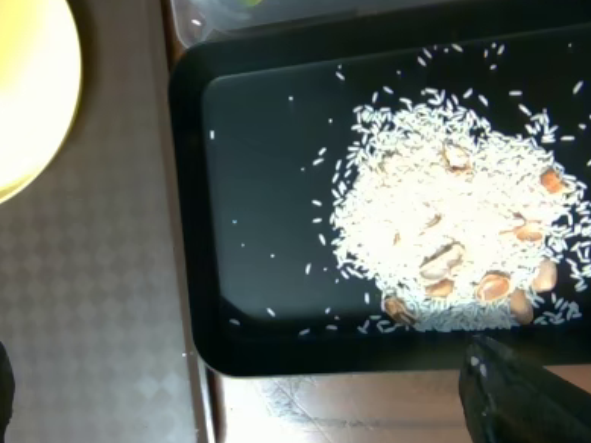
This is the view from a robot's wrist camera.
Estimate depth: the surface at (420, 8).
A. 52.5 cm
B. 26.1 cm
B
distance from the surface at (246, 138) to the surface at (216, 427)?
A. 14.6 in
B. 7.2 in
B
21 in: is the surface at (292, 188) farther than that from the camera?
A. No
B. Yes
A
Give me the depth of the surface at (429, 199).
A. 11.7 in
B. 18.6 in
A
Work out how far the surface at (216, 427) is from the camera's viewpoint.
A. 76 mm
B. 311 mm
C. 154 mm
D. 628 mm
B
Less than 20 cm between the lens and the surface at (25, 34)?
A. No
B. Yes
A
